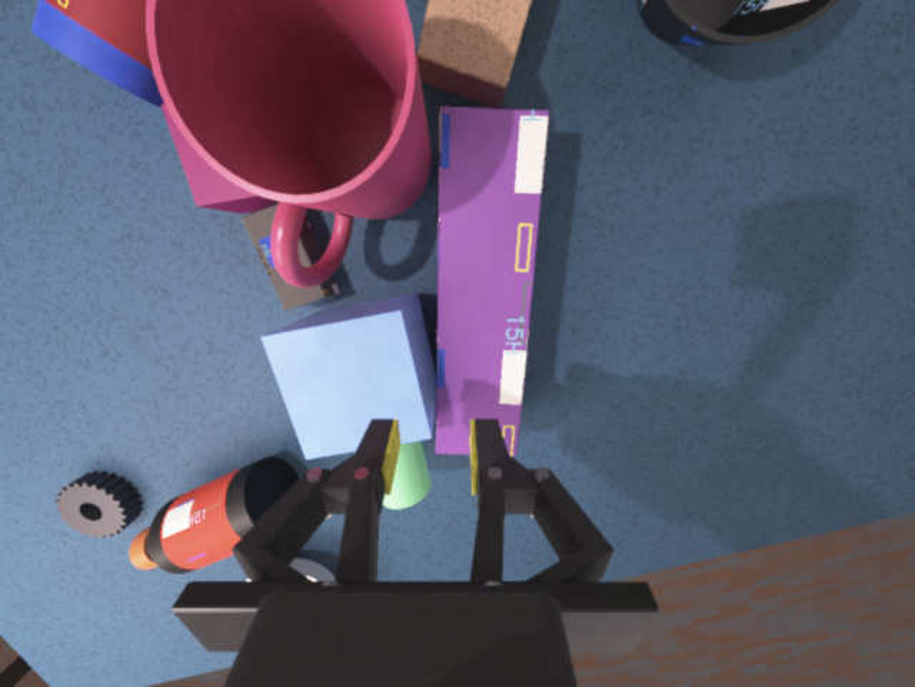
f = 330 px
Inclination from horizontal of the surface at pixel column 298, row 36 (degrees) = 88 deg
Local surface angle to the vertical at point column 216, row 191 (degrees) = 90 deg
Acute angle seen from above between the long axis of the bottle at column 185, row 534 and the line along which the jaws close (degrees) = 25 deg
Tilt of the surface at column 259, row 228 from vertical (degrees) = 90 deg
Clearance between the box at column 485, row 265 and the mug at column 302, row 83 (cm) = 0.6 cm
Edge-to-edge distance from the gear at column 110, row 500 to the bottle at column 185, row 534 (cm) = 2.3 cm
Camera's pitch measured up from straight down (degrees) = 16 deg
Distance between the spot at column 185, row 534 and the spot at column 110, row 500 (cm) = 9.7 cm
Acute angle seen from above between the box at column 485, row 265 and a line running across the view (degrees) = 88 deg
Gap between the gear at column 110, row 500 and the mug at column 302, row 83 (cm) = 25.6 cm
